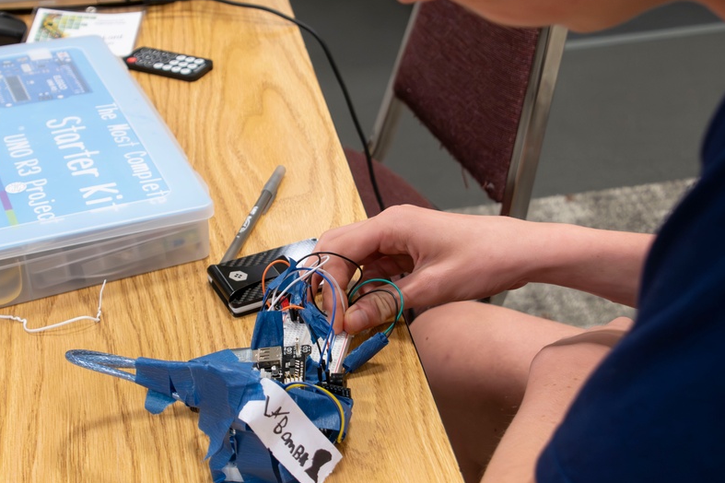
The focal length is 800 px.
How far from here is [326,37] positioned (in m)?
2.56

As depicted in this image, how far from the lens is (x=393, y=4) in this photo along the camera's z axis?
8.77ft

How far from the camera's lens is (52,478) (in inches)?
22.6

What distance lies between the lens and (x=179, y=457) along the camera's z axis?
59 centimetres

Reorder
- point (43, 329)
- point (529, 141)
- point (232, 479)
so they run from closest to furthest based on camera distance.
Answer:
point (232, 479) < point (43, 329) < point (529, 141)

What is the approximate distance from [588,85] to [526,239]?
1826mm

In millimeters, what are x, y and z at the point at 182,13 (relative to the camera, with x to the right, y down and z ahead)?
(-246, -313, 1099)

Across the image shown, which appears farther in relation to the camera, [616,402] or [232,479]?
[232,479]

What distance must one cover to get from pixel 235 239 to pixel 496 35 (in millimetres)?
512

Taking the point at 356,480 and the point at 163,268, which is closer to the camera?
the point at 356,480

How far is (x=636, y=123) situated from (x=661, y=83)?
0.81 ft

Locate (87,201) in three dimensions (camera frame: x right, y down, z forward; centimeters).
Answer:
(-25, -4, 73)

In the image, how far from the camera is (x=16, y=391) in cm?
64

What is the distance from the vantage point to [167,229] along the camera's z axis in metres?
0.73

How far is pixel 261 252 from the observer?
750 millimetres

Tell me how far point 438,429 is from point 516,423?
0.06m

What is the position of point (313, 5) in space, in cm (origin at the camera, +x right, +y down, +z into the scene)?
(-16, -79, 265)

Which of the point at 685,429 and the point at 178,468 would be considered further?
the point at 178,468

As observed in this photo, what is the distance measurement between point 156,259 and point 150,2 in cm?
51

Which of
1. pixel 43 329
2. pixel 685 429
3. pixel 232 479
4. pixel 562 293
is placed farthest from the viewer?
pixel 562 293

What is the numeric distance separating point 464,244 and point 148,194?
0.96ft

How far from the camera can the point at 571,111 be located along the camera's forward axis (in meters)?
2.34

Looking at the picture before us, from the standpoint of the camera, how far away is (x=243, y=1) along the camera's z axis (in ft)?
3.68
